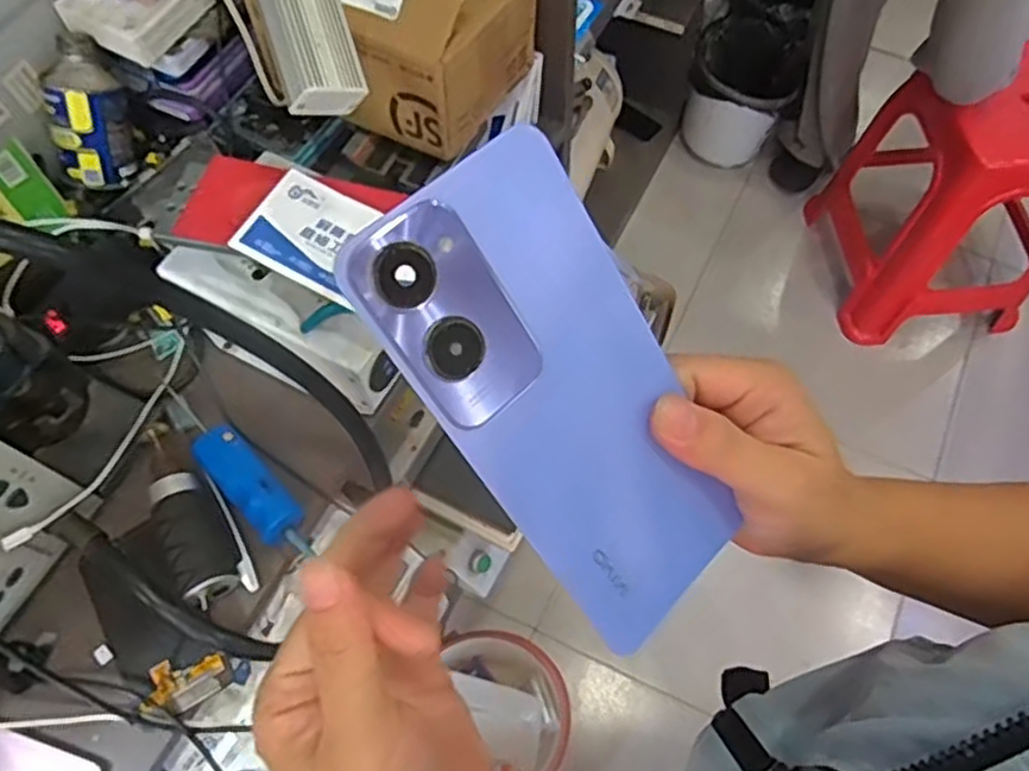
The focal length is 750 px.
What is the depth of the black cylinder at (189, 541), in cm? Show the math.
Edge pixels: (160, 477), (207, 609)
Real size ≈ 10.8 cm
Size in the image = √((207 - 160)² + (609 - 477)²) = 140 px
Depth = focal length × real size / size in the image = 750 × 10.8 / 140 = 57.9 cm
